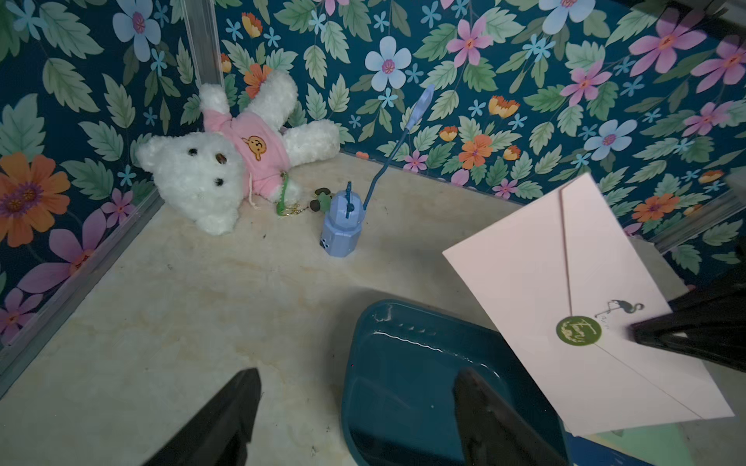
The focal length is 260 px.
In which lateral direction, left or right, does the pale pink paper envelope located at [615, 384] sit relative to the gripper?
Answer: right
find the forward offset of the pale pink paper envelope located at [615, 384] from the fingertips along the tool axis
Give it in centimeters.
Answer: 8.5 cm
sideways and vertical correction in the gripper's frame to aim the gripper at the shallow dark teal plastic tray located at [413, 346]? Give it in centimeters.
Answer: 7.2 cm to the right and 20.7 cm down
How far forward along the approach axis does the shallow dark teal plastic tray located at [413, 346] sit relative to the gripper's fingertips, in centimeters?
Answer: 19.5 cm
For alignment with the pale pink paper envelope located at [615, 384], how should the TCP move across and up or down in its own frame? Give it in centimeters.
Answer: 22.1 cm to the right and 12.4 cm down
